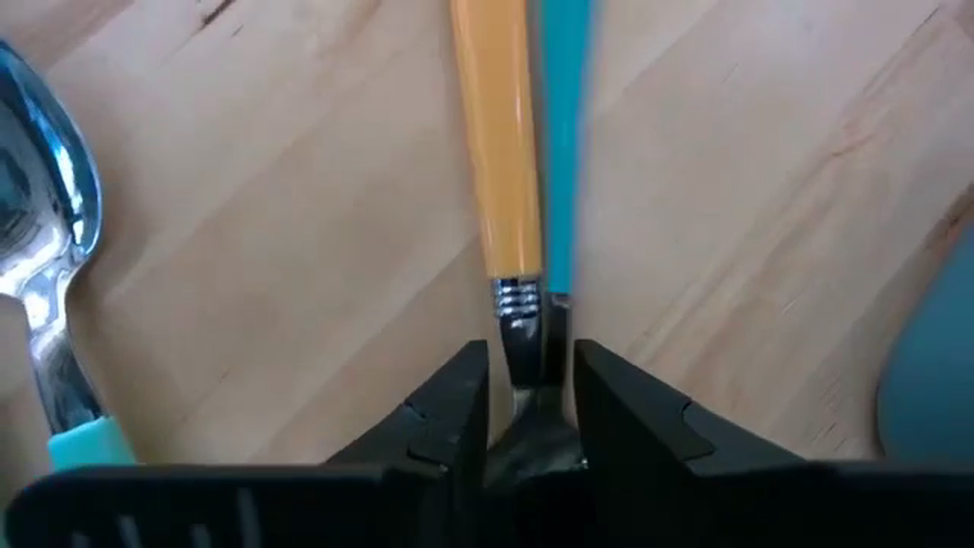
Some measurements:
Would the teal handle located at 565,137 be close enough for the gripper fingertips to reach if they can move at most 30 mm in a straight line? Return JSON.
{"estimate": false}
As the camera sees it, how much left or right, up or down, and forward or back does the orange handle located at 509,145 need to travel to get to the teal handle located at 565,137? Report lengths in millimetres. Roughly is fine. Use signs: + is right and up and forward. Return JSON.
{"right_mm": 13, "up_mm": 3, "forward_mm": 5}
